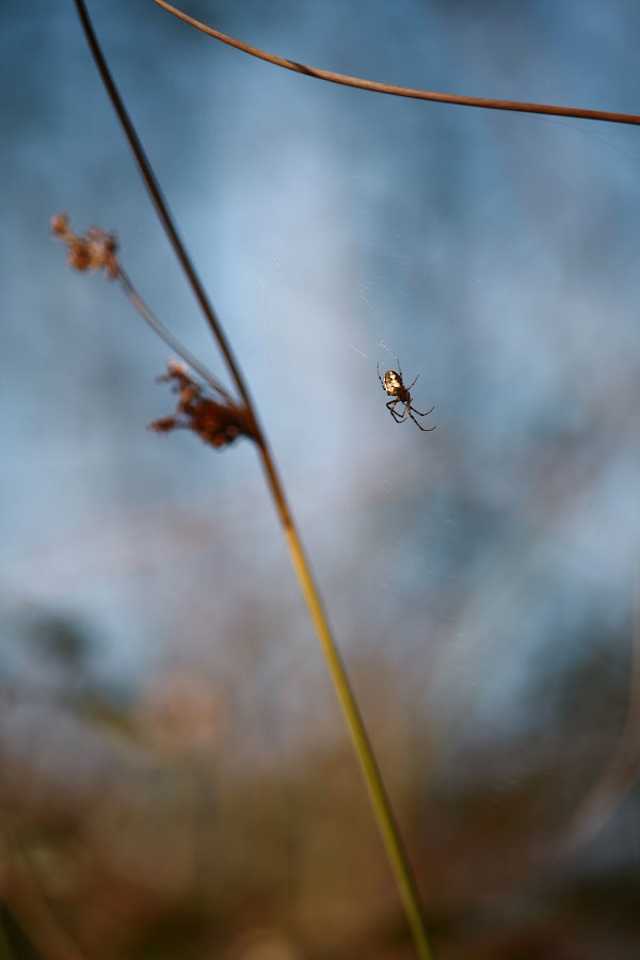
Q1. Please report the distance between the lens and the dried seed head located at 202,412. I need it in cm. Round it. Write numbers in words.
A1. Fifteen centimetres

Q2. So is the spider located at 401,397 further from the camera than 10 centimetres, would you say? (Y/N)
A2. Y

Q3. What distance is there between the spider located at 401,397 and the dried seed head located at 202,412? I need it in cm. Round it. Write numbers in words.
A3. Four centimetres

